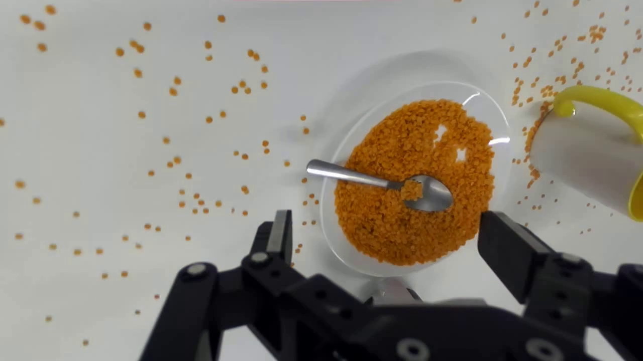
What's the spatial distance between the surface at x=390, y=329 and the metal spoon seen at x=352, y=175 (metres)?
0.20m
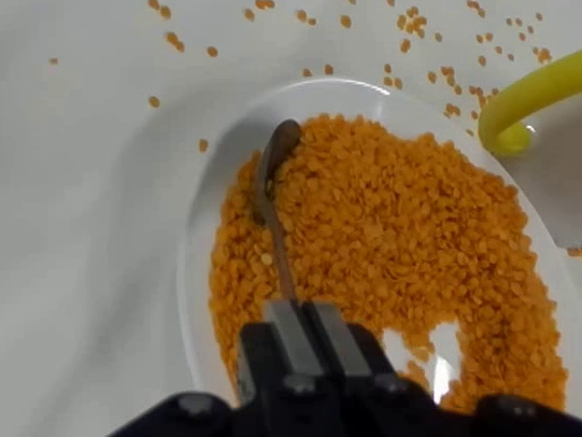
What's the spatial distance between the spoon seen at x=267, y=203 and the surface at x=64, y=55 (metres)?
0.08m
